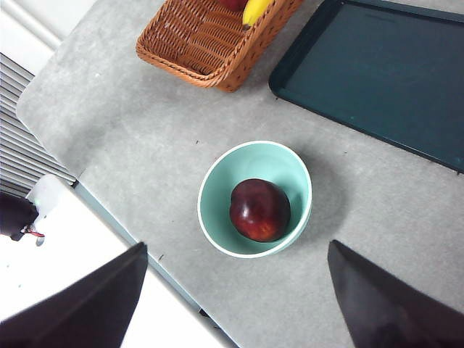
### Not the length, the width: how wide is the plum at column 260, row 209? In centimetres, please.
About 6.1 centimetres across.

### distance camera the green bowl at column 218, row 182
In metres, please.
About 0.360 metres.

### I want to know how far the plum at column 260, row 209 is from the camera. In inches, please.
I'd estimate 12.1 inches.

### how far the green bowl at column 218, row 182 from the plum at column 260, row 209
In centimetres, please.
About 7.1 centimetres.

